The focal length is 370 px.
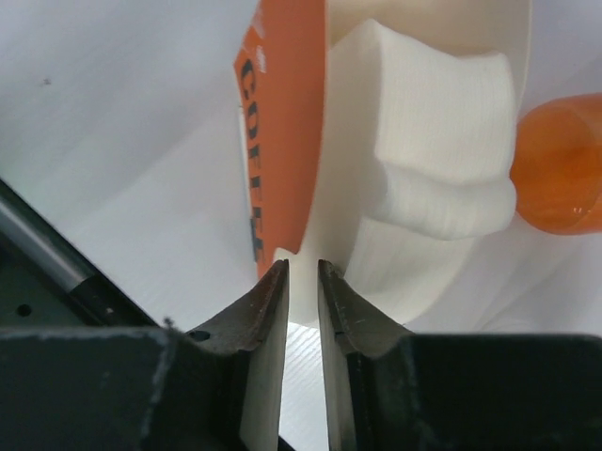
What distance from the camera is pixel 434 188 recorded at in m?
0.11

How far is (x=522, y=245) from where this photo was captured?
24.5cm

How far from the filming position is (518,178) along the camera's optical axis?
23.2 centimetres

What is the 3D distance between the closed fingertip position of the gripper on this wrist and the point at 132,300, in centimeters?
10.7

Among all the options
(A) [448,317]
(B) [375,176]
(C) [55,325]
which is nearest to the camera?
(B) [375,176]

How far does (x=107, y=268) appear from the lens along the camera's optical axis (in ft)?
0.64

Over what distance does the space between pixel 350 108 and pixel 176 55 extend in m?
0.13

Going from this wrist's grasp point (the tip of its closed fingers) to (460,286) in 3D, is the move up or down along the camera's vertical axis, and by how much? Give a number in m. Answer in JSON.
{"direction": "down", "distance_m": 0.021}

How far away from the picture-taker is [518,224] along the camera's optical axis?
0.24 meters

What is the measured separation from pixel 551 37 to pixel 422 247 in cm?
21.3

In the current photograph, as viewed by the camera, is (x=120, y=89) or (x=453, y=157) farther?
(x=120, y=89)

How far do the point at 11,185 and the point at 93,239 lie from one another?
0.05 meters

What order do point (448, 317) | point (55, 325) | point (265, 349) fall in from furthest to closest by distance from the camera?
point (448, 317)
point (55, 325)
point (265, 349)

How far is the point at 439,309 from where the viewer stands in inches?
9.24

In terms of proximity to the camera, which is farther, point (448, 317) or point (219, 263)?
point (448, 317)

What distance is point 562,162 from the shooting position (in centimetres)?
20.8

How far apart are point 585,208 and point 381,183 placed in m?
0.17

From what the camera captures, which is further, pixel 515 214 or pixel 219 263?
pixel 515 214

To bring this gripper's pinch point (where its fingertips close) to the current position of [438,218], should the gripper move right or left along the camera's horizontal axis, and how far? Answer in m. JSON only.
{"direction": "right", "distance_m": 0.043}

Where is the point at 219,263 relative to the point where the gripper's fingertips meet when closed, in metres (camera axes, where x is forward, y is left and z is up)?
(0.056, 0.047, -0.003)

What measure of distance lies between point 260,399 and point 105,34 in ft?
0.67

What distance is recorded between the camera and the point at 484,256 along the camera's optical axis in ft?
0.79

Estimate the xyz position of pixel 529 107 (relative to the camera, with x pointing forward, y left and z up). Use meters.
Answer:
(0.240, -0.147, 0.079)

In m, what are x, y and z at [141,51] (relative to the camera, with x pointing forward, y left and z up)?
(0.192, 0.086, 0.093)

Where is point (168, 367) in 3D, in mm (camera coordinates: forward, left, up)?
(32, 12, -12)

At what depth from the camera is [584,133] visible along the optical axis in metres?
0.20

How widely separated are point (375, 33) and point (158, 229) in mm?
148
